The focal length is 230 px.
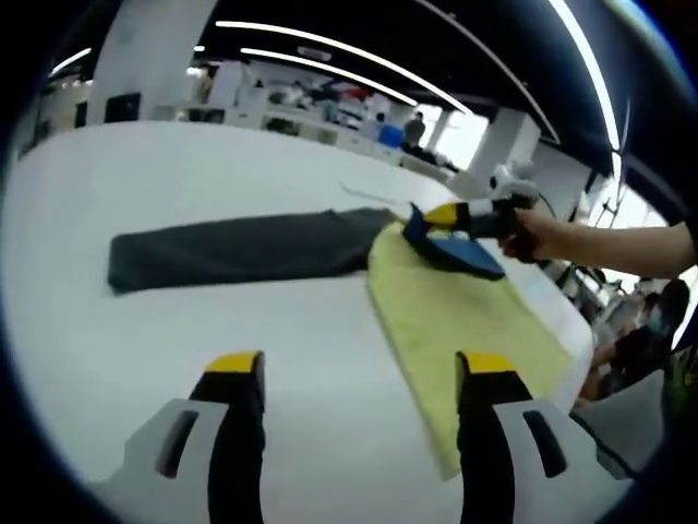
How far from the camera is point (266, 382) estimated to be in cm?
13.0

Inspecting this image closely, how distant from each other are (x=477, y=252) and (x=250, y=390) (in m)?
0.495

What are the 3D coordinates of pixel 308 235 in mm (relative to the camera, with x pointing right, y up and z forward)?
(-65, 27, 292)

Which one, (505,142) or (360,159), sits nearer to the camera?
(360,159)

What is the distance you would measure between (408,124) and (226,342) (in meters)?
5.094

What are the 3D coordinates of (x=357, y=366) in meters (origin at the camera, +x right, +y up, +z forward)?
(-0.001, -0.086, 0.168)

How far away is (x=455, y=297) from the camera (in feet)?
0.973

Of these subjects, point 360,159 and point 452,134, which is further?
point 452,134

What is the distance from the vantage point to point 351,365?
0.548 ft

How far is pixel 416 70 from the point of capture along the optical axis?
389.6cm

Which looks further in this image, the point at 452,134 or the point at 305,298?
the point at 452,134

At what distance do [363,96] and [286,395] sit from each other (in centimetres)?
664.3

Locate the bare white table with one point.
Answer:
(164, 328)

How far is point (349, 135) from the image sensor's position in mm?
2180

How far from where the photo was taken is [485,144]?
378.5 centimetres

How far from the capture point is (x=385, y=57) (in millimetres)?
3633

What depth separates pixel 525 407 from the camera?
5.2 centimetres

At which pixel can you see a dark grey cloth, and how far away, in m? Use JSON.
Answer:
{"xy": [235, 249], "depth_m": 0.220}

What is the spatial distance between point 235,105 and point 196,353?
2.402m
